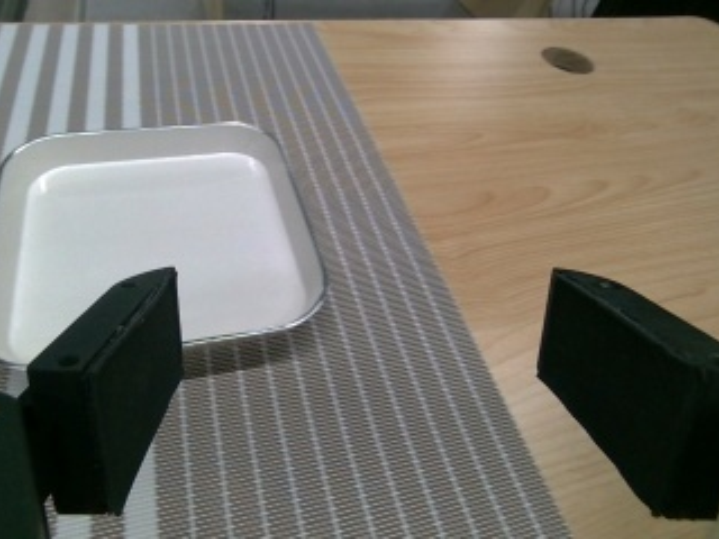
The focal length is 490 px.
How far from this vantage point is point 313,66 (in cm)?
38.7

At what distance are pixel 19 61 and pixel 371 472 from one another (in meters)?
0.363

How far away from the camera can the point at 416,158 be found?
333mm

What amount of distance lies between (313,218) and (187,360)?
4.29 inches

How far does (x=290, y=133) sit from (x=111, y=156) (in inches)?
4.50

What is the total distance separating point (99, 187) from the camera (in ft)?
0.862

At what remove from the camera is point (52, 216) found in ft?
0.799

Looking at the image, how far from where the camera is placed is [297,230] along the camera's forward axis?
0.254m

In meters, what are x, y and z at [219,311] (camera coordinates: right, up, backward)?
(-0.067, -0.020, -0.228)

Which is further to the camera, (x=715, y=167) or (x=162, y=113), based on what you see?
(x=715, y=167)

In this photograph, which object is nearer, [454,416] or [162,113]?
[454,416]

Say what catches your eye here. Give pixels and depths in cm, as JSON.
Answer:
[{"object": "grey striped placemat", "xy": [383, 448], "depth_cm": 20.1}, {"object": "square white tray", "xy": [147, 241], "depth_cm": 24.6}]

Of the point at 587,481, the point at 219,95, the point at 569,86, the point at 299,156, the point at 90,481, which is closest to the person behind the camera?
the point at 90,481

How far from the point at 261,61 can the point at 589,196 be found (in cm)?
26.1

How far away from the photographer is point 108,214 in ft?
0.827

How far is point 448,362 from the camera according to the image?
0.233 m

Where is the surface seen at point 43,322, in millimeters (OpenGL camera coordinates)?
(-141, -24, -206)

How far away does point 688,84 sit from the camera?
474 mm
